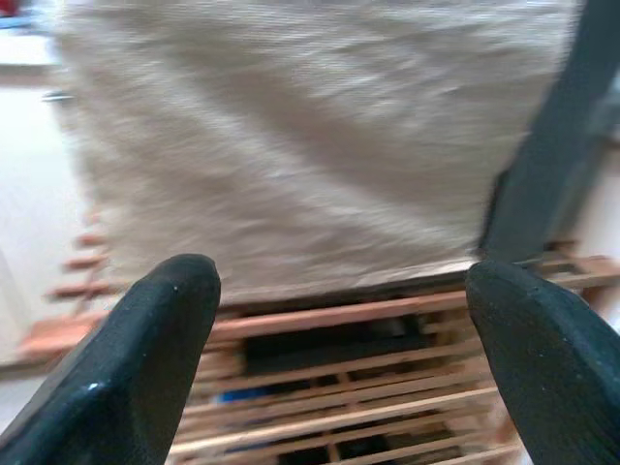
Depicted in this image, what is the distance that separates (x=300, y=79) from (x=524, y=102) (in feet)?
0.526

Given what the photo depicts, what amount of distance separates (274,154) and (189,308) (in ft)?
0.679

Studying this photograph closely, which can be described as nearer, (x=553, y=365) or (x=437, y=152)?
(x=553, y=365)

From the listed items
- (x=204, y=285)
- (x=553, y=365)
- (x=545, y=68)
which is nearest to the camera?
(x=553, y=365)

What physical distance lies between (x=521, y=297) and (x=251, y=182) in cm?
22.6

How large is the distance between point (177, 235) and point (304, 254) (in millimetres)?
100

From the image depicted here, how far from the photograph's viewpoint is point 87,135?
0.253 m

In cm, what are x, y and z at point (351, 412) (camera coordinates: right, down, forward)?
(5.1, 23.1, 52.0)

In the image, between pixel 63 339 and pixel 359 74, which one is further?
pixel 63 339

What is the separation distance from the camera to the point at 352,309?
0.372 meters

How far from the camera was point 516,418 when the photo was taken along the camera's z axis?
80 millimetres

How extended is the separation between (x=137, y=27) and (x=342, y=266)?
0.225 m

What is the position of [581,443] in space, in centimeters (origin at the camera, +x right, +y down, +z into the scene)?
(4.3, 3.3, 6.3)

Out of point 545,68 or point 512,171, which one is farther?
point 512,171

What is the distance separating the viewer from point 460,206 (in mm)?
338

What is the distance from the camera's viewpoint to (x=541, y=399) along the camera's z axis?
72 millimetres

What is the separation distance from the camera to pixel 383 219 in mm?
325

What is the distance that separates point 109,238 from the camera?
296 millimetres

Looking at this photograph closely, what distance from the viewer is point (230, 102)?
0.819ft

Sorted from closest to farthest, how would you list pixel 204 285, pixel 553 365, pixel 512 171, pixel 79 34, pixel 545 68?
pixel 553 365, pixel 204 285, pixel 79 34, pixel 545 68, pixel 512 171

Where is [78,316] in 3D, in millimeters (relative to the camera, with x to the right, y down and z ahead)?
(-204, 70, 347)

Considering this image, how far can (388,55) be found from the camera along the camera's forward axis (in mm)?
247

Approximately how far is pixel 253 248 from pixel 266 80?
0.128 m
